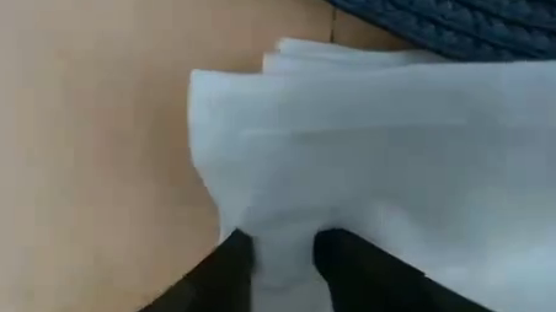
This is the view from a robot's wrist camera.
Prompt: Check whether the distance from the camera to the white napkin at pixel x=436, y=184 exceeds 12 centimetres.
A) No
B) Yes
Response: A

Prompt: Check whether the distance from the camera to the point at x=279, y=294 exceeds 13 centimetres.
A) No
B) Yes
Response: A

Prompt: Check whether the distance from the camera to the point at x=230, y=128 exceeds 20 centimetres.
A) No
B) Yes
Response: A

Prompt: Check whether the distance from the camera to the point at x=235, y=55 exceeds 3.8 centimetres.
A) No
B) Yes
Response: B

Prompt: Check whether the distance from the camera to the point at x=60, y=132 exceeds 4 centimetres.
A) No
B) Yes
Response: B

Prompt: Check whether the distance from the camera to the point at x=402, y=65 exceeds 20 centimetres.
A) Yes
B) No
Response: B

